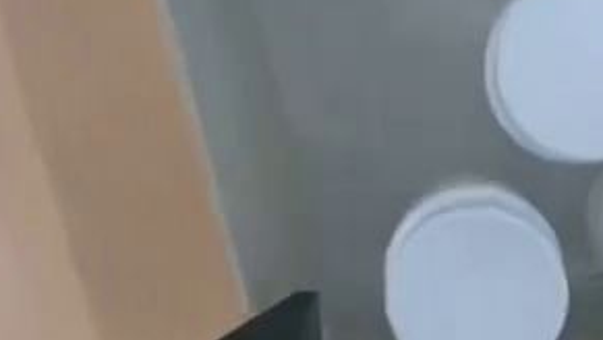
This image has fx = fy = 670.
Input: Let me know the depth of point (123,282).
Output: It's roughly 22.6 centimetres from the lens.
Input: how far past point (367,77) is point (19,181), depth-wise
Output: About 3.3 centimetres further away.
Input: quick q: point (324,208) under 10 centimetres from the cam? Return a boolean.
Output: False
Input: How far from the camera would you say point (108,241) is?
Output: It's 22.5 centimetres away.
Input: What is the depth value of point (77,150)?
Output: Estimated at 22.4 centimetres.
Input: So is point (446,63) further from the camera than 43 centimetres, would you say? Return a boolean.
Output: False
